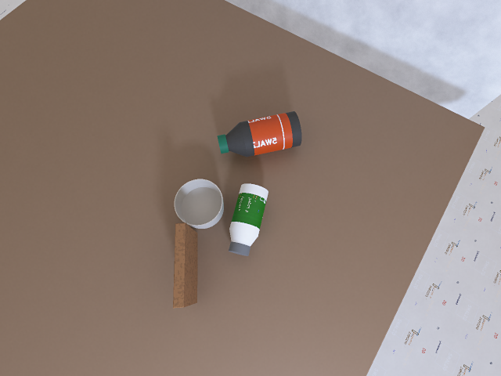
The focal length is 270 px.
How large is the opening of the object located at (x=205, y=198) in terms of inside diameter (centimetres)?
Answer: 7.0
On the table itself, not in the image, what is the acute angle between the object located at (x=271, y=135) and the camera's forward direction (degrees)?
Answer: 81
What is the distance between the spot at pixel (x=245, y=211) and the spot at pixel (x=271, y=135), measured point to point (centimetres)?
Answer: 12.5
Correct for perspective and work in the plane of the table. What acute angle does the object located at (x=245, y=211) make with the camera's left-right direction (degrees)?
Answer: 76
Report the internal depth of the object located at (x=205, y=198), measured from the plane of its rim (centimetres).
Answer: 2.9
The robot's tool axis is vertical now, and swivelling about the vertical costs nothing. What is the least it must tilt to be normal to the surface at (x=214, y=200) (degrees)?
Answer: 0
